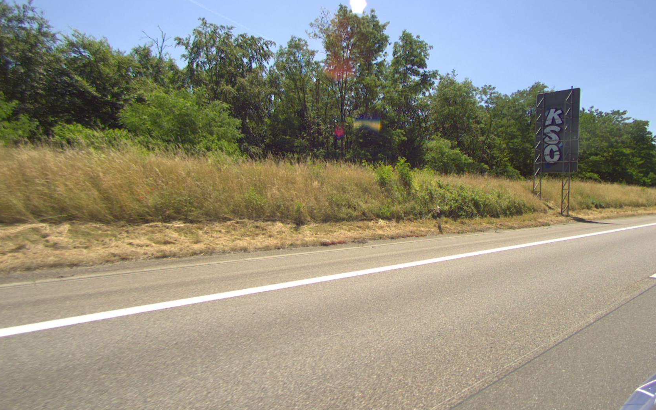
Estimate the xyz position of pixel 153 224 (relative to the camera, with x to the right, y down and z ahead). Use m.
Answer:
(-4.81, 0.51, 10.86)

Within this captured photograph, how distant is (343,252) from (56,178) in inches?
302

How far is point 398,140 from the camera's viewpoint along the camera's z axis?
38375 mm

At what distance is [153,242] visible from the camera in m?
9.63

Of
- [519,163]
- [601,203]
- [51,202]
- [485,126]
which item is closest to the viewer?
[51,202]

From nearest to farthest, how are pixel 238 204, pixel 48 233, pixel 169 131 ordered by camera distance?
pixel 48 233
pixel 238 204
pixel 169 131

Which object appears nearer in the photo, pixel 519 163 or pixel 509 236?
pixel 509 236

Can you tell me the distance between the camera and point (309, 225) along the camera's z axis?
13991 mm

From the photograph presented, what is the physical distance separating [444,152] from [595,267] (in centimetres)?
3263

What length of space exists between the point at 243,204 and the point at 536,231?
12590 millimetres

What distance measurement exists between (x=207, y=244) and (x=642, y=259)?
10.8m

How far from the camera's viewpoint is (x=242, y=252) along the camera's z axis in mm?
10081

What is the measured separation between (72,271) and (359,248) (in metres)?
6.90

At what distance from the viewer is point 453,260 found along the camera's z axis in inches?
358

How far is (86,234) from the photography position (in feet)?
31.3

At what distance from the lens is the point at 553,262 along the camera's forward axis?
28.8 ft

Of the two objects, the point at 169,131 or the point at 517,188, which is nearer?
the point at 169,131

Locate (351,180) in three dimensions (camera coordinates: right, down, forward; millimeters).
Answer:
(1086, -1098, 17651)

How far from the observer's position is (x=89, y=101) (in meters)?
28.7

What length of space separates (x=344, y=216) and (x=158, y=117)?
12844mm

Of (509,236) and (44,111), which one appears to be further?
(44,111)

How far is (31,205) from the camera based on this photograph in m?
9.51

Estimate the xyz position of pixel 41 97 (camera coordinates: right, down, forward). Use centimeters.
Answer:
(-2207, -800, 3037)
